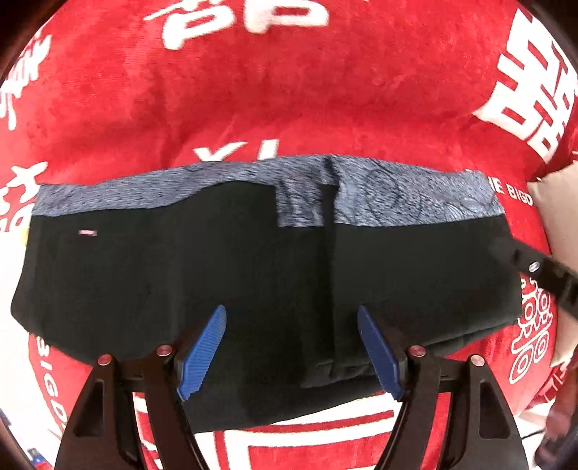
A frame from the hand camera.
What's the distance from my viewpoint to the point at 314,172 (millimeters)?
Answer:
160 mm
Which is farther out, the point at 260,425 or the point at 249,112?
Answer:
the point at 249,112
Compare the depth of the point at 372,92 and the point at 344,422; which is closer to the camera?
Answer:
the point at 344,422
the depth at the point at 357,64 (millimeters)?
Answer:
143 mm
